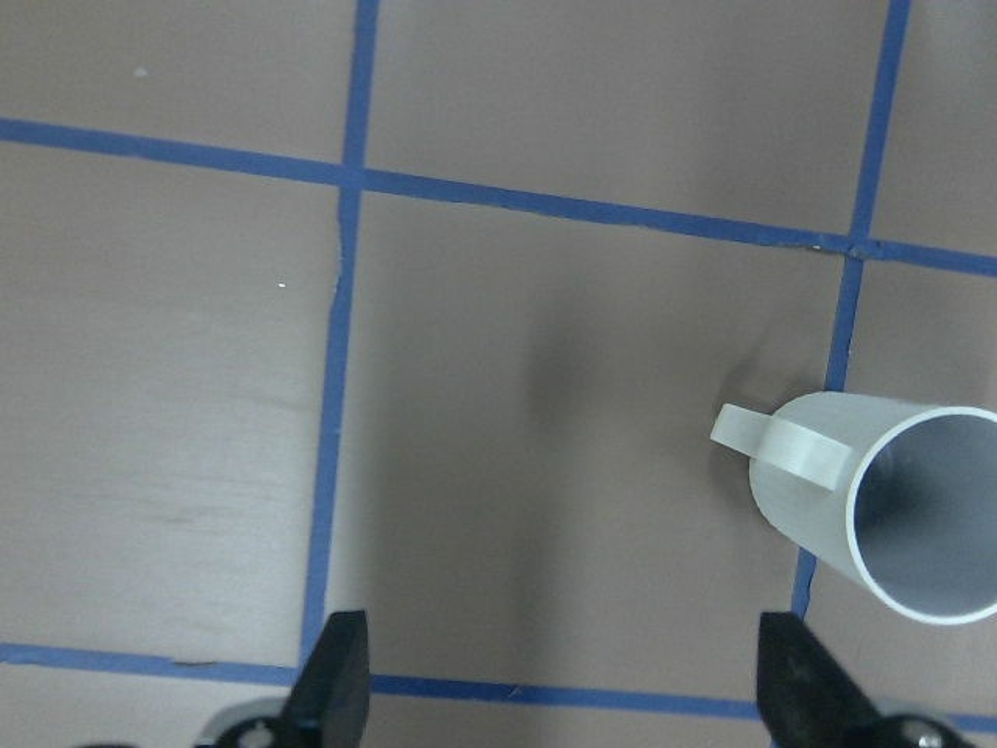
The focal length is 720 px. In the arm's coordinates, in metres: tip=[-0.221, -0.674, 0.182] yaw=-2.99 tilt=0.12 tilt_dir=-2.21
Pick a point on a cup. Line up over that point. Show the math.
Cup: pixel (880, 483)
Where the gripper would land: (498, 486)
Offset right in the picture ≈ 0.187 m
Offset up in the picture ≈ -0.004 m
Picture right, in the arm's axes = (cos(yaw), sin(yaw)) = (cos(-2.99), sin(-2.99)) = (-0.989, -0.151)
Picture up, in the arm's axes = (-sin(yaw), cos(yaw)) = (0.151, -0.989)
Move = offset right × picture right + offset up × picture up = 0.187 × (-0.989, -0.151) + (-0.004) × (0.151, -0.989) = (-0.186, -0.024) m
New position = tip + move = (-0.221, -0.674) + (-0.186, -0.024) = (-0.407, -0.698) m
Distance to move = √((-0.186)² + (-0.024)²) = 0.188 m
Lined up before the move (within 0.02 m)? 0.188 ≥ 0.02, so no
